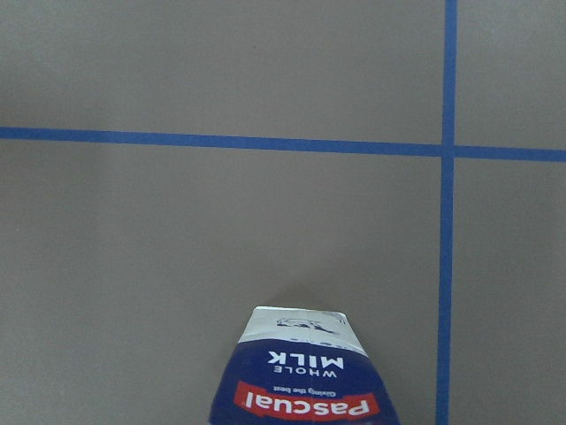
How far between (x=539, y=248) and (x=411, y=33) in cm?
20.6

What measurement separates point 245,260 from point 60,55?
235 millimetres

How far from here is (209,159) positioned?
1.123 feet

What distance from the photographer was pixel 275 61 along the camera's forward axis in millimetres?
345

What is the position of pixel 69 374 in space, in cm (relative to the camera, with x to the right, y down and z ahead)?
(-17.6, 13.1, 33.7)

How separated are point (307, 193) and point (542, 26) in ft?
0.795

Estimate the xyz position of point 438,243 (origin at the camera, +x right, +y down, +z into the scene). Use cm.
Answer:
(12.6, 2.4, 33.6)

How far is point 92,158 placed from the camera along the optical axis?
34.4cm

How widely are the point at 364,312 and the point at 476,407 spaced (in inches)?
4.61

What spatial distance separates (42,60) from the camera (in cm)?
34.9

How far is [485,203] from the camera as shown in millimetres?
337

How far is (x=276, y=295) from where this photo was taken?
0.336 metres

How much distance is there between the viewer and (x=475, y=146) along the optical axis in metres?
0.339

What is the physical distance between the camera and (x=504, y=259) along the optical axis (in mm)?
334

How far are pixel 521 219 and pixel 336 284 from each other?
0.160m

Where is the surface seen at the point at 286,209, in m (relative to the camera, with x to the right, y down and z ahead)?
(0.003, -0.005, 0.339)

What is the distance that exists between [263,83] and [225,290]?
0.175 m

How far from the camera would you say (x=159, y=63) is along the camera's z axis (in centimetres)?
34.7
